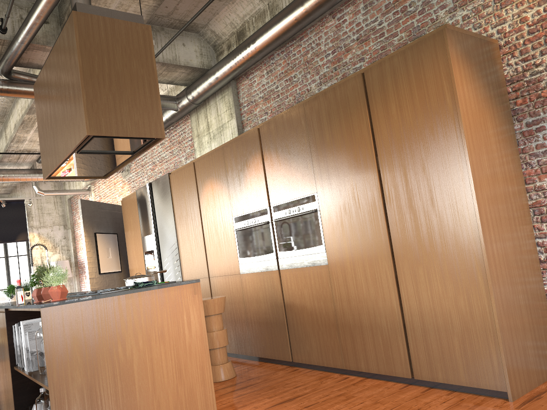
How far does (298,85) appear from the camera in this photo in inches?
263

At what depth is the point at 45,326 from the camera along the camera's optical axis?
3.28 metres

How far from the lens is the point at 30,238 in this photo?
15.8 metres

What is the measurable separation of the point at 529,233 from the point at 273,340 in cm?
323

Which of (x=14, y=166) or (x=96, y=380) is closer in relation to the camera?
(x=96, y=380)

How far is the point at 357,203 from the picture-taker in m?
4.73

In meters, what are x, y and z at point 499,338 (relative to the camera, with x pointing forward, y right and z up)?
(3.66, 1.74, -0.92)

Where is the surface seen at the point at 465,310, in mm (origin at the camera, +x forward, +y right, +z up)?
(3873, 1566, -738)

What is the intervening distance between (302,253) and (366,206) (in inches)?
43.9

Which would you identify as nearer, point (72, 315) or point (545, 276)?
point (72, 315)

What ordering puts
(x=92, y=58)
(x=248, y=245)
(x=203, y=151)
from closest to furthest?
(x=92, y=58), (x=248, y=245), (x=203, y=151)

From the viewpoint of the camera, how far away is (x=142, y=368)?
3634 mm

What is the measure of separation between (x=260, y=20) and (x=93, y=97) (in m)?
4.06

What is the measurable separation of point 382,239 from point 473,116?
1.35 m

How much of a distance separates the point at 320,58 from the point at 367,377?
4.04m

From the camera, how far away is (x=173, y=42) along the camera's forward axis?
7.70 metres

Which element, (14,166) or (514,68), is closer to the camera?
(514,68)

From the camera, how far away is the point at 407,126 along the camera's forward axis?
419 centimetres

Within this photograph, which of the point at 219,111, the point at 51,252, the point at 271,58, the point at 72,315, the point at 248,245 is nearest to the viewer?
the point at 72,315

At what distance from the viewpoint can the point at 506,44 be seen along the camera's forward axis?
4.35 meters

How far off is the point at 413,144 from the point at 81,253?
14.0 metres

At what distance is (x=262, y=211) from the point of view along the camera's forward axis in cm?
601

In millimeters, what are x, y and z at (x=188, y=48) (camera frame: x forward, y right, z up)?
(7852, -1404, 2845)
